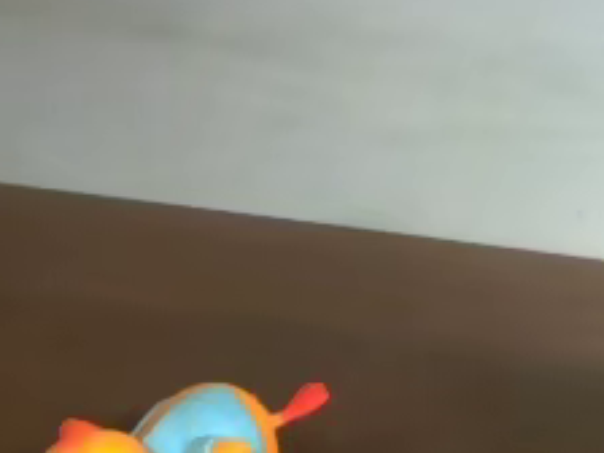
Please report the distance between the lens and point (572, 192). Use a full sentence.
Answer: From the viewpoint of this photo, point (572, 192) is 0.609 m away.
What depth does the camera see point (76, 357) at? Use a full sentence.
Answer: The distance between the lens and point (76, 357) is 0.449 m.
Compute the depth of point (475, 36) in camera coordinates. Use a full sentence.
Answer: The distance from the camera to point (475, 36) is 0.578 m.
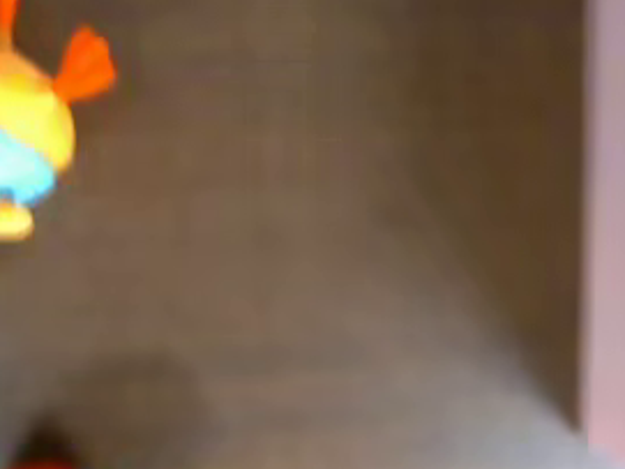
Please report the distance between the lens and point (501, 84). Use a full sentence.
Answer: From the viewpoint of this photo, point (501, 84) is 0.270 m away.
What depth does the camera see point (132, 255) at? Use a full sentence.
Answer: The distance between the lens and point (132, 255) is 0.257 m.
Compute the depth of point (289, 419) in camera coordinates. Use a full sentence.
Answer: The distance from the camera to point (289, 419) is 0.267 m.
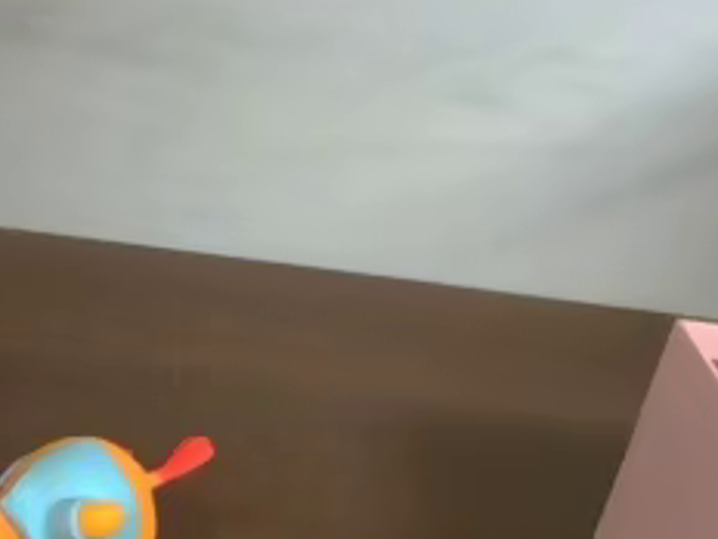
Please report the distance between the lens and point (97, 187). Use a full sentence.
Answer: From the viewpoint of this photo, point (97, 187) is 0.612 m away.
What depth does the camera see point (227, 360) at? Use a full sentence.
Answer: The distance between the lens and point (227, 360) is 0.508 m.
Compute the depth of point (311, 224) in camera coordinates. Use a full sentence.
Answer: The distance from the camera to point (311, 224) is 0.628 m.
